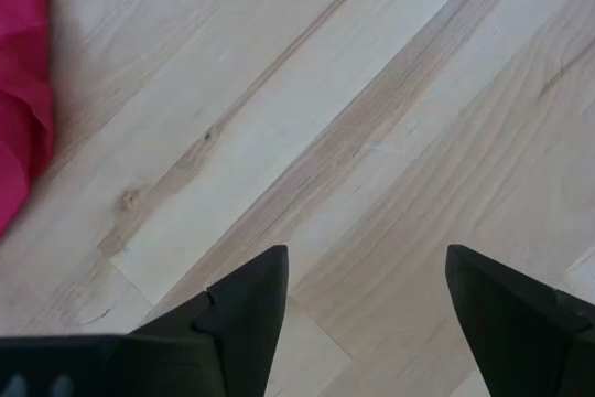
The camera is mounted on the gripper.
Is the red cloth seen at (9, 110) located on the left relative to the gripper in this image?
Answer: yes
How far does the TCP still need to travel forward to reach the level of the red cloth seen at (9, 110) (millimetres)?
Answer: 85
